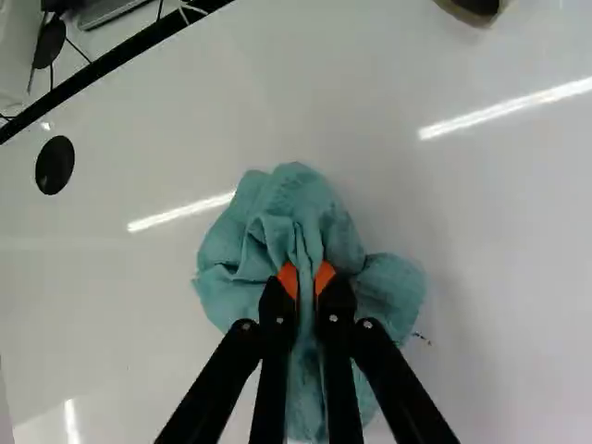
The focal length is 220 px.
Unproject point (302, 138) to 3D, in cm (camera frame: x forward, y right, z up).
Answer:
(23.2, -0.2, 9.7)

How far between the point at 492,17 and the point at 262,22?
0.237 metres

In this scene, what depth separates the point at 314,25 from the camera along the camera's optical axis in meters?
0.239

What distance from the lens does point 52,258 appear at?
0.306 m

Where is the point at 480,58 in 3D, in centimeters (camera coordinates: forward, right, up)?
(19.7, 16.3, 15.8)

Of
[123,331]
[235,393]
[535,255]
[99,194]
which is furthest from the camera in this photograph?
[99,194]

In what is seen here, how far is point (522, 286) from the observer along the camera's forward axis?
177 millimetres

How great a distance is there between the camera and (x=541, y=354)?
0.558 ft

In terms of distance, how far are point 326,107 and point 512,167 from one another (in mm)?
177

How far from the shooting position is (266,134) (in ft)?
0.794

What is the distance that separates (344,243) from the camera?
0.172 meters

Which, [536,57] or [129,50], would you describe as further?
[129,50]

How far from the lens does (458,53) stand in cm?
20.2

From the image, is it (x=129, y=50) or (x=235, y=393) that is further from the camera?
(x=129, y=50)

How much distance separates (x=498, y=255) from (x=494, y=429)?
144mm

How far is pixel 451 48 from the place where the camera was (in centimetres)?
20.4

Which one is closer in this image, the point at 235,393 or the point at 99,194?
the point at 235,393

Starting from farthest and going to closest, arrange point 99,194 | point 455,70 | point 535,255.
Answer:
point 99,194 > point 455,70 > point 535,255

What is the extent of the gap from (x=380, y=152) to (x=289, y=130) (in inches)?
3.85

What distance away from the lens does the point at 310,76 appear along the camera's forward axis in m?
0.235

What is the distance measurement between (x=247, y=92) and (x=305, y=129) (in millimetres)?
87

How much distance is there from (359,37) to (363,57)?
24 mm

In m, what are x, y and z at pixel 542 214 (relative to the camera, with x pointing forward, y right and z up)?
(0.177, 0.197, 0.013)
